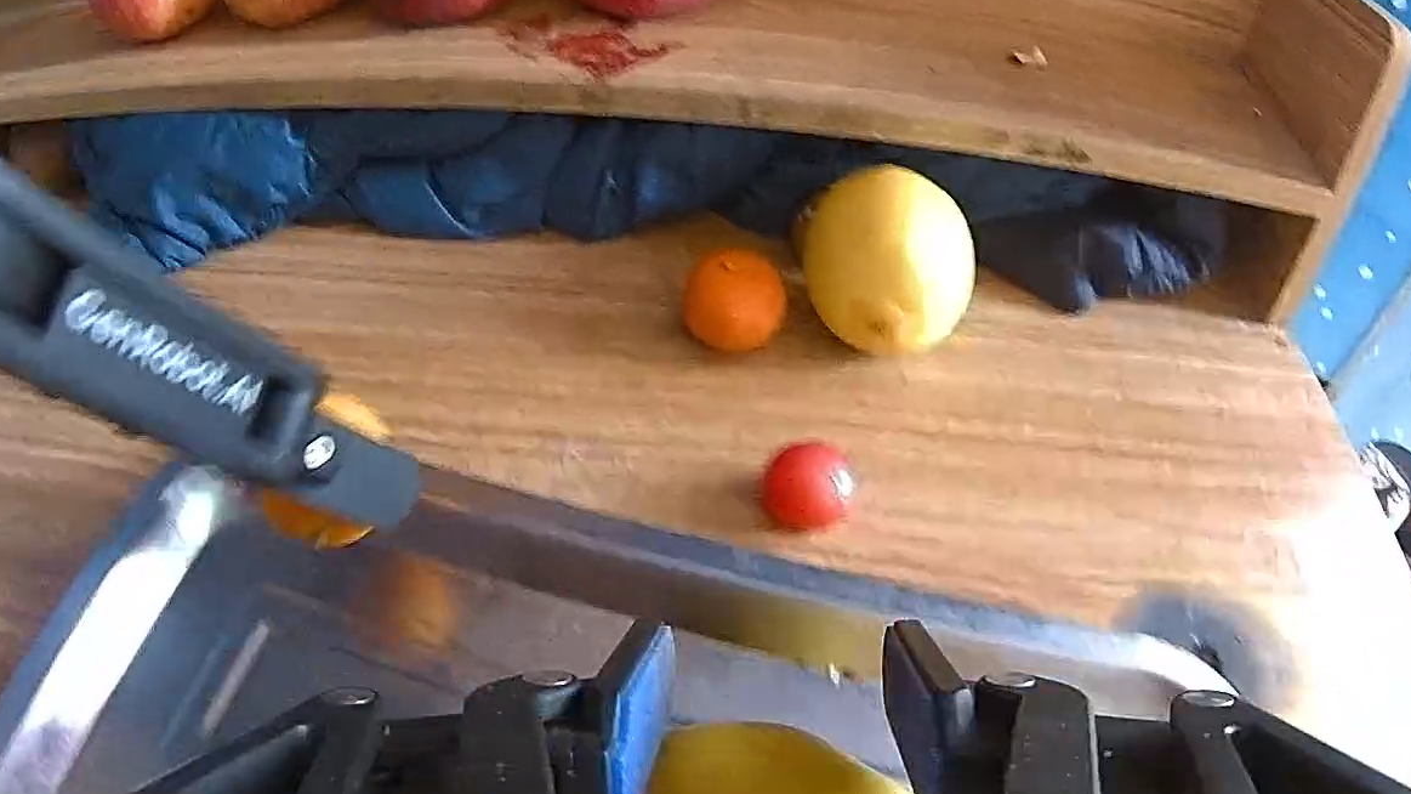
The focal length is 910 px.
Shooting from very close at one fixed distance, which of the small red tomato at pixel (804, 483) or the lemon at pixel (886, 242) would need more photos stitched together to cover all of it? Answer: the lemon
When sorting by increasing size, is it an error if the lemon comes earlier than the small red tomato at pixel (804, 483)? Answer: yes
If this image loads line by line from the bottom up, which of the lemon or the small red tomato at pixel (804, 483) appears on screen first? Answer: the small red tomato
